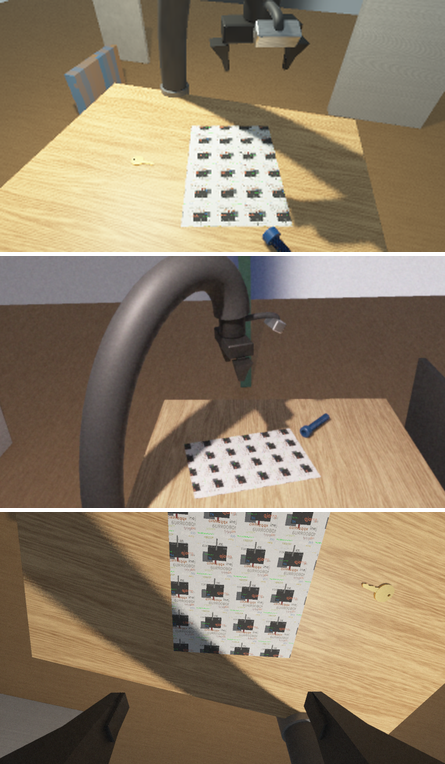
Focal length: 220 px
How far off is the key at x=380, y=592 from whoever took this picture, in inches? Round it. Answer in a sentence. I'd say 13 inches.
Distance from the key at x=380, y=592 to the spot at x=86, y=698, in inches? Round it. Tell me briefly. 72 inches or so.
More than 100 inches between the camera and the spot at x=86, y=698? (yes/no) No
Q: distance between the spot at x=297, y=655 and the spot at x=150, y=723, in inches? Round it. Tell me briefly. Around 65 inches, point to point.
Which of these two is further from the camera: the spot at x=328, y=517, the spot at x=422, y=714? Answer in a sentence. The spot at x=422, y=714 is the farther one.
